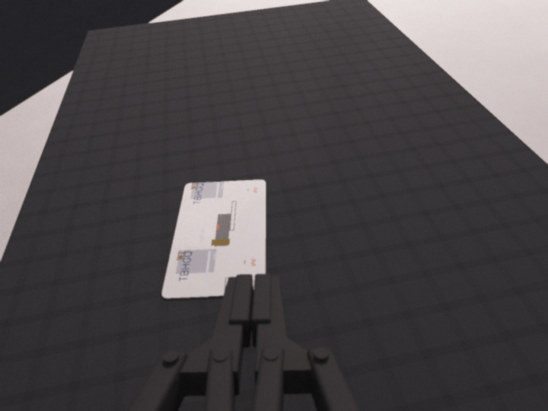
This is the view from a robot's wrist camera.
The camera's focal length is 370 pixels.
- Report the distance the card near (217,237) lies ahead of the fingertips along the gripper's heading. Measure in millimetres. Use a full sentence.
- Along the gripper's pointing direction, the card near (217,237) lies ahead of the fingertips by 60 millimeters.
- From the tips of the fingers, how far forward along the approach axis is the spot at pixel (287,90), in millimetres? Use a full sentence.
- Along the tool axis, the spot at pixel (287,90) sits beyond the tool tip by 209 millimeters.
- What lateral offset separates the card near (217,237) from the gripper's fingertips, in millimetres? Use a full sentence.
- The horizontal offset in the image from the tool tip to the card near (217,237) is 24 millimeters to the left.
